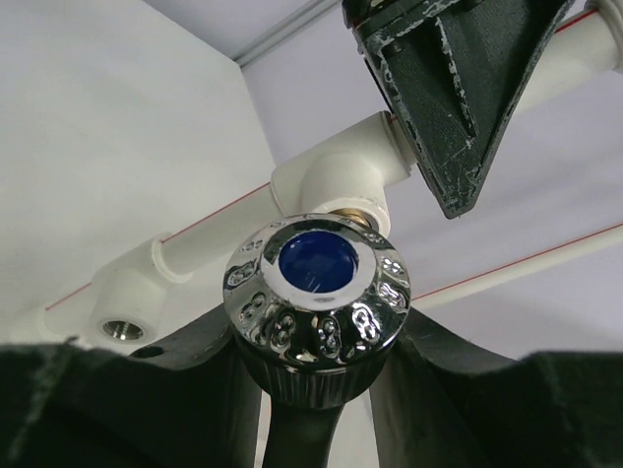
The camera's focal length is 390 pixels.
Measured from the camera, the point at [470, 26] is 13.8 cm away.
From where the picture was taken, the point at [211, 456] is about 7.2 cm away.
Seen from the camera, the point at [507, 144] lies at a depth of 71.3 cm.
The distance from the camera to the point at [410, 91] is 14.8 cm.
The point at [363, 128] sits 17.4 cm from the camera.
Between the point at [108, 25] and the point at [2, 275], the one more in the foreground is the point at [2, 275].
The distance separating the point at [2, 275] and the point at [410, 91] is roughly 36.0 cm.
